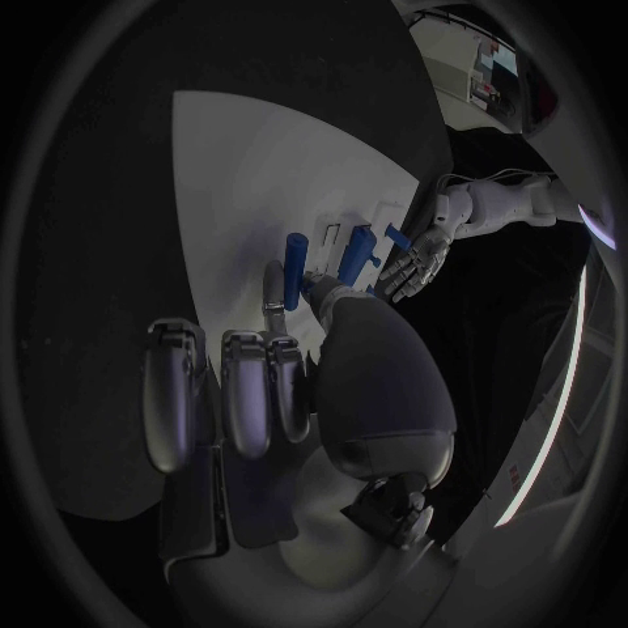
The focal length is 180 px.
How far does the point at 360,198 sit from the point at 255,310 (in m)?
0.150

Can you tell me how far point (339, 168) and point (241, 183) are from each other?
9.1cm

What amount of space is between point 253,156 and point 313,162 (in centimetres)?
5.0

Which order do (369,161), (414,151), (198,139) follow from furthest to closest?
(414,151) → (369,161) → (198,139)

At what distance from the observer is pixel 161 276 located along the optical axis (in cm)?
8.3

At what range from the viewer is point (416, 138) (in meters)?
0.189

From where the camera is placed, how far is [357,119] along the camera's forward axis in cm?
11.5

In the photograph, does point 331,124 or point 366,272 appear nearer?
point 331,124

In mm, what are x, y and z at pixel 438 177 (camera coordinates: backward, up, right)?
(-374, 320, 379)

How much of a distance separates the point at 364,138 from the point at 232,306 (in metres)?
0.174

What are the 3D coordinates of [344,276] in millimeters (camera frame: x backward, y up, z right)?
(-200, 34, 41)

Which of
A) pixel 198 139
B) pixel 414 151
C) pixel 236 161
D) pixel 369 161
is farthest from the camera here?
pixel 414 151

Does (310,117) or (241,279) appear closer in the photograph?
(310,117)

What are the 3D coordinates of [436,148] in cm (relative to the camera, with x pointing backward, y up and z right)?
(-25.9, 28.8, 27.6)

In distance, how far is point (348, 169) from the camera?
0.142 metres

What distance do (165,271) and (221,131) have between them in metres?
0.071

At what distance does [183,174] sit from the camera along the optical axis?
0.208 feet

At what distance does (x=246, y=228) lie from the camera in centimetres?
10.8

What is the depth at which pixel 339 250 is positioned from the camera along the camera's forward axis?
18.3cm

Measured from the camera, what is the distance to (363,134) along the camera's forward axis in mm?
127

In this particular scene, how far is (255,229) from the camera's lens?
0.114m

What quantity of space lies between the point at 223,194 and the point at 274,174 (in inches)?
1.39

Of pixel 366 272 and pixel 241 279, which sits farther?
pixel 366 272
